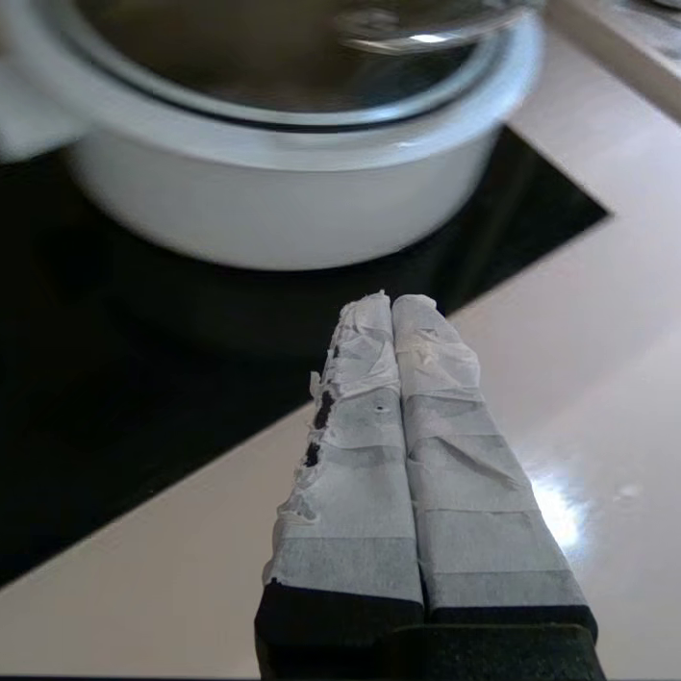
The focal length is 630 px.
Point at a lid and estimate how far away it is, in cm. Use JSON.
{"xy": [241, 59], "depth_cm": 49.3}
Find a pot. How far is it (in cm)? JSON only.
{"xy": [271, 176], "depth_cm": 33.2}
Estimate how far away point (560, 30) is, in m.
0.627
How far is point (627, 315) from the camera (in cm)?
44.0
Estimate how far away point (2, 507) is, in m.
0.317
